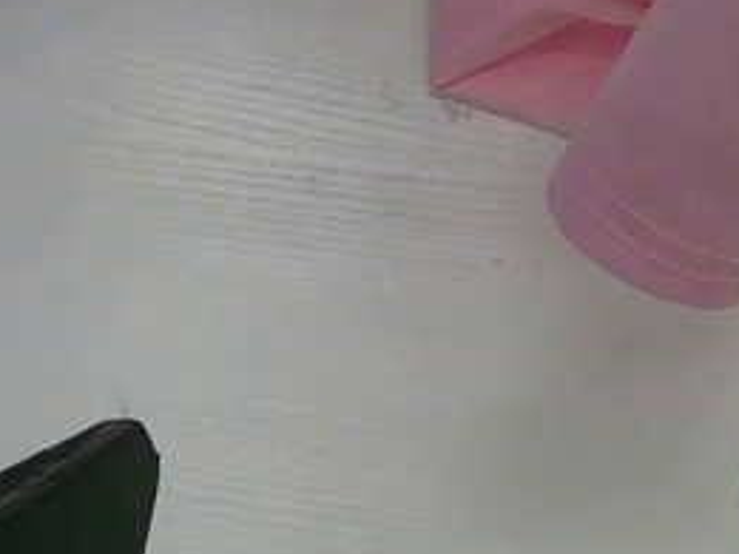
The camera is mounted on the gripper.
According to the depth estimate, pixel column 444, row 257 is 424 mm from the camera.
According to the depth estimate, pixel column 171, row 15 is 441 mm from the camera.
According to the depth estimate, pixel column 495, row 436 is 413 mm from the camera.
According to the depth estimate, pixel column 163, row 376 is 418 mm from the camera.
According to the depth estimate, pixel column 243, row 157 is 431 mm from the camera.
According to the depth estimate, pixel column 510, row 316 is 420 mm from the camera.
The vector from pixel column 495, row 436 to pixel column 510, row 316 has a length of 45 mm.
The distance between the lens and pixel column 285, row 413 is 415 mm.
